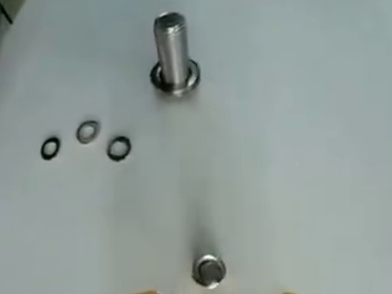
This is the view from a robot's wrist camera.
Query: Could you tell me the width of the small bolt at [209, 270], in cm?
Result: 2.0 cm.
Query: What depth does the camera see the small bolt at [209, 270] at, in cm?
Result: 15.1 cm.
